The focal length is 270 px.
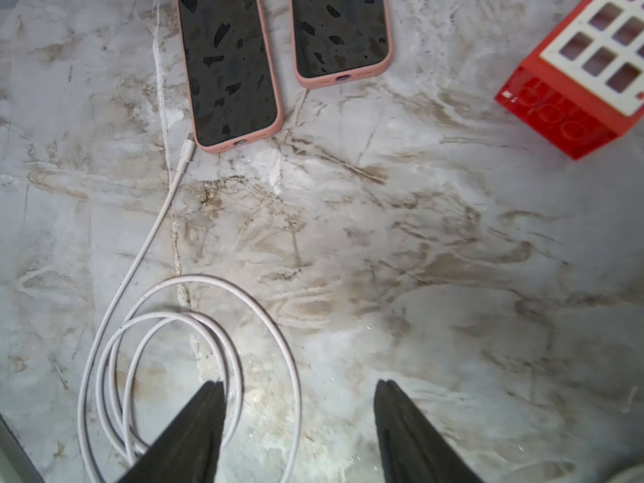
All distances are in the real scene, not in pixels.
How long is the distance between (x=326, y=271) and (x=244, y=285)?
0.205ft

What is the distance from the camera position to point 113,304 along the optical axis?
0.21 meters

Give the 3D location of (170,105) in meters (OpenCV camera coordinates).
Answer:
(-0.135, -0.112, 0.229)

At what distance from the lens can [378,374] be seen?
7.17 inches

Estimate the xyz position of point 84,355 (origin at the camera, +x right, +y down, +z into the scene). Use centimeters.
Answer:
(-19.5, 8.7, 20.7)

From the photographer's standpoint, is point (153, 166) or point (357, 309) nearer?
point (357, 309)

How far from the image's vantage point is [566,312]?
0.578 feet

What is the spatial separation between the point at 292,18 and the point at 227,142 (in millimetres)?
107

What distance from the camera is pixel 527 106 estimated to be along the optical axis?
185 millimetres

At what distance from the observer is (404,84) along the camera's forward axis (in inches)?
8.15

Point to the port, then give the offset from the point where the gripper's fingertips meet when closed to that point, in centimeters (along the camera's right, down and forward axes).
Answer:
(240,143), offset (-5.8, -12.3, 11.4)

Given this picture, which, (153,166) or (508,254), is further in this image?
(153,166)

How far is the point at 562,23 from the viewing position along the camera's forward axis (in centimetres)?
16.9

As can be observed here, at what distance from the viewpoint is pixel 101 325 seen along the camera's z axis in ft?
0.68

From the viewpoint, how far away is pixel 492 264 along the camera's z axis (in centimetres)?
18.4

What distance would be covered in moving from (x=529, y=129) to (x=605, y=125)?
39 mm

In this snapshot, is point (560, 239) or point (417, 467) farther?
point (560, 239)

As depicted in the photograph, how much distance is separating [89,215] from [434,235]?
28.3cm
